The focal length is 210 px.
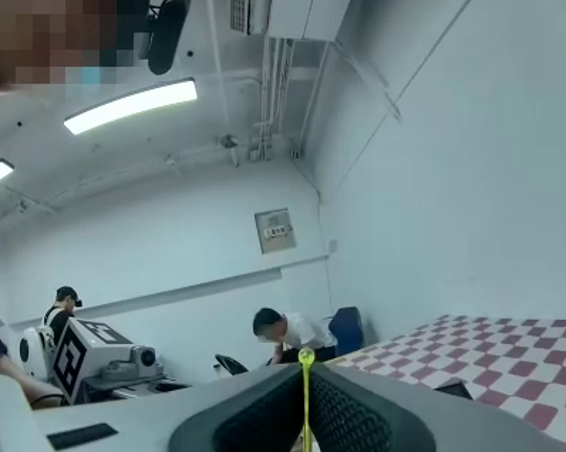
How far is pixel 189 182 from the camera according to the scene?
298.9cm

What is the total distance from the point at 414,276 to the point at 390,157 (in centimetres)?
86.6

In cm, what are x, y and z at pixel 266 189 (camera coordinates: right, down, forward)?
(-23.3, -51.4, 306.8)

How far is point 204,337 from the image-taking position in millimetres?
2497

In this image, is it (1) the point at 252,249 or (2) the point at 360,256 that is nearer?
(2) the point at 360,256

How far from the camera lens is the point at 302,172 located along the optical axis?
320.6cm

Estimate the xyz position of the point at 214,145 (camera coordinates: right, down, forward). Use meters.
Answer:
(-0.903, -1.055, 2.759)

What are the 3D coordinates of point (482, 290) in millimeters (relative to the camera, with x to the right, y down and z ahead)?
(980, 290, 762)

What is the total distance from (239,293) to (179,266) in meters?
0.85

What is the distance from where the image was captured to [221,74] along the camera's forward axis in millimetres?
1672

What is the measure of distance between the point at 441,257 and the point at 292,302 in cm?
202.5

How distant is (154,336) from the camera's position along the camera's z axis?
2.42m

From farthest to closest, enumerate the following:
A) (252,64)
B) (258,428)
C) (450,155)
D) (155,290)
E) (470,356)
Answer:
(155,290) → (252,64) → (450,155) → (470,356) → (258,428)

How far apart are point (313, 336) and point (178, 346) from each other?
1.94 metres

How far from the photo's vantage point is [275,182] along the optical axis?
10.209 ft

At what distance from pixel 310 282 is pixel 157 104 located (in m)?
2.58

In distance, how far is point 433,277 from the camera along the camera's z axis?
111.8cm

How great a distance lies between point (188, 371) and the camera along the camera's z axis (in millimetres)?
2344

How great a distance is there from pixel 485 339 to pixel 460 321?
294 millimetres

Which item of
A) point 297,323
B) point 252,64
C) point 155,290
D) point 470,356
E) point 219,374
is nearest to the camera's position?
point 470,356

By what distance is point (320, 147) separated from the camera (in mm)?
2666

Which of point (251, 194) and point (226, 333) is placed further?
point (251, 194)

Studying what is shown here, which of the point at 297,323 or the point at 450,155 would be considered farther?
the point at 297,323
